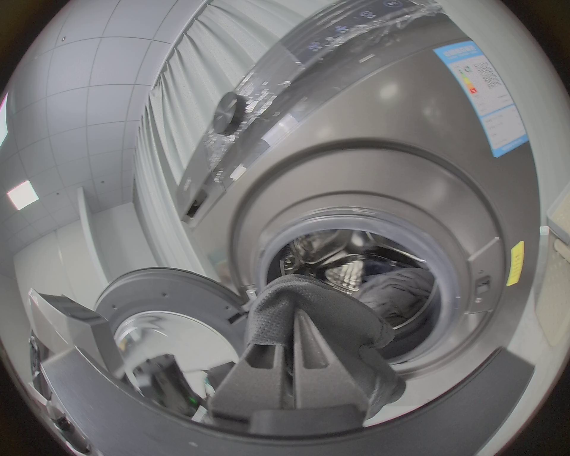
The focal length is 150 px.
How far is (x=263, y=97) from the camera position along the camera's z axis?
0.469 feet

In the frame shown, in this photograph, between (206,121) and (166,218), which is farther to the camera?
(166,218)

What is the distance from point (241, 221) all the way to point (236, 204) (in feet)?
0.11

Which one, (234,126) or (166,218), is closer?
(234,126)

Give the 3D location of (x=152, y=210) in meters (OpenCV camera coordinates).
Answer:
(-1.555, -0.197, 1.439)

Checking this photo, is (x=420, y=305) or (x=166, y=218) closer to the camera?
(x=420, y=305)

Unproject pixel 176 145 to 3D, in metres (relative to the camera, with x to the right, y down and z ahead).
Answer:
(-0.951, -0.709, 1.071)

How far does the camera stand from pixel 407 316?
0.23 m

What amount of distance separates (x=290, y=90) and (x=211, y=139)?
154 mm

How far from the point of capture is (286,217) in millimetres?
208

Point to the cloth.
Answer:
[333,309]

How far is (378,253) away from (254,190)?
1.345ft

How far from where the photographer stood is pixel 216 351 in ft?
0.83

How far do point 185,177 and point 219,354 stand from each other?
0.40m

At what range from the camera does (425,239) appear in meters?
0.12

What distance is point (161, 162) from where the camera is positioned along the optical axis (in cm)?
110.7

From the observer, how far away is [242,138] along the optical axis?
0.583ft

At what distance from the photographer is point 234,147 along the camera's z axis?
0.619ft
